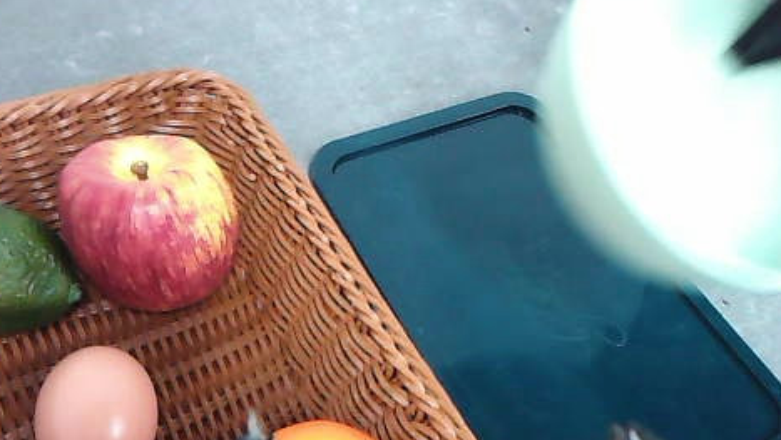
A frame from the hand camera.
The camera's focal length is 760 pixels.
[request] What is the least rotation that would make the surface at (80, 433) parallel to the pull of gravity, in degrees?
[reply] roughly 76°
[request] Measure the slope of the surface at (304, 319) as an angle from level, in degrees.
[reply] roughly 66°
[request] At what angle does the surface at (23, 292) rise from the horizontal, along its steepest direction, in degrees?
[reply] roughly 53°
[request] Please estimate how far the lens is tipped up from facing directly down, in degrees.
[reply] roughly 39°
